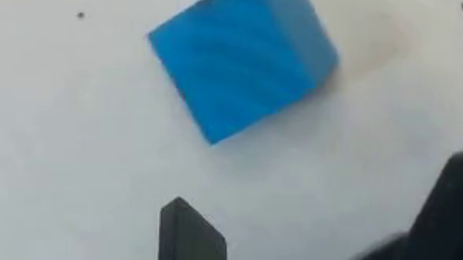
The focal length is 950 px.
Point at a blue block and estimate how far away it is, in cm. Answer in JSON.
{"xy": [248, 51], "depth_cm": 35.2}
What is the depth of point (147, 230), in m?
0.454
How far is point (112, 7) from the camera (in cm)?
41.7
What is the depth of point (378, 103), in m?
0.395
